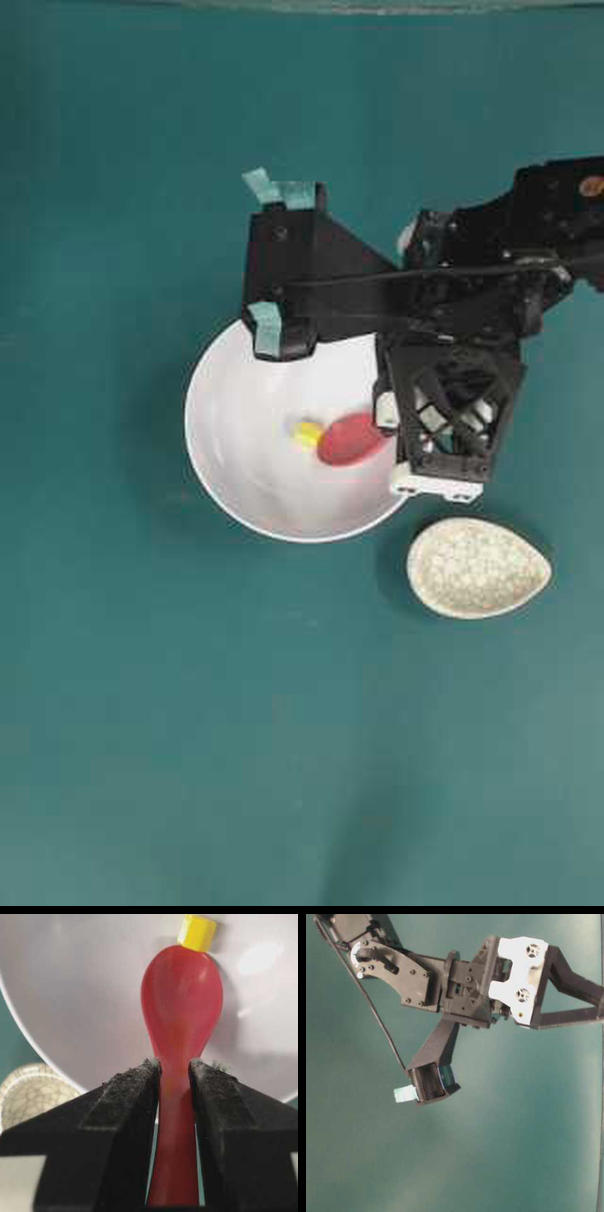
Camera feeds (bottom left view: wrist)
The block @ (x=197, y=932) has a width of 16 mm.
The block @ (x=197, y=932) lies at roughly 201 mm from the camera.
